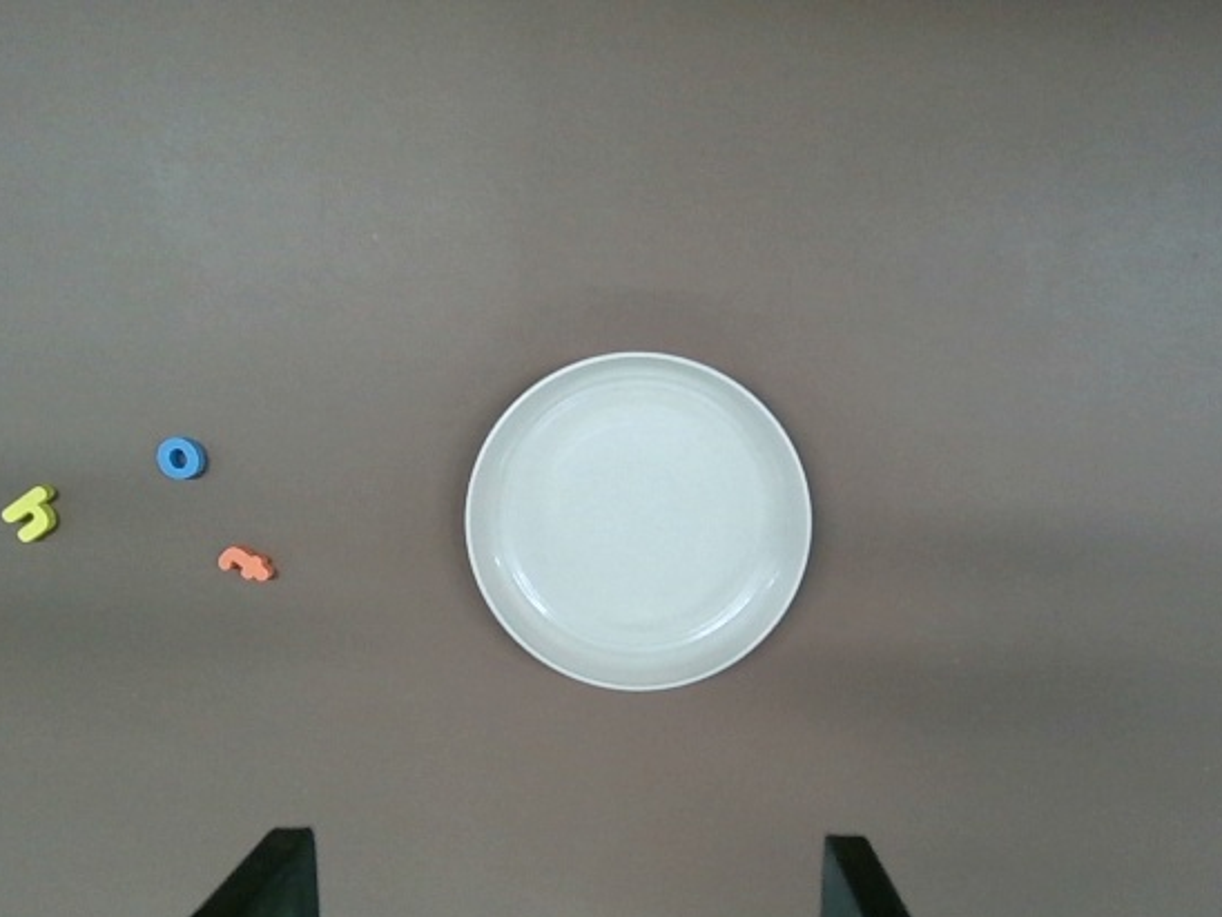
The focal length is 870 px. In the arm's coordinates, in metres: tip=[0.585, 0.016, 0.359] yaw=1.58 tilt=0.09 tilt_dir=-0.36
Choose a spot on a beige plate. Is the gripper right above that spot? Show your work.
Beige plate: pixel (638, 520)
Where the gripper would land: (629, 520)
Error right in the image ≈ 0.005 m
Error up in the image ≈ -0.001 m
Image right, in the arm's axes = (cos(yaw), sin(yaw)) = (cos(1.58), sin(1.58)) = (-0.009, 1.000)
Image up, in the arm's axes = (-sin(yaw), cos(yaw)) = (-1.000, -0.009)
Move = error right · image right + error up · image up = 0.005 · (-0.009, 1.000) + (-0.001) · (-1.000, -0.009) = (0.001, 0.005) m
Target = tip + move = (0.585, 0.016) + (0.001, 0.005) = (0.586, 0.021) m
Length of the move = √(0.001² + 0.005²) = 0.005 m
Lined up (within 0.02 m)? 0.005 < 0.02, so yes
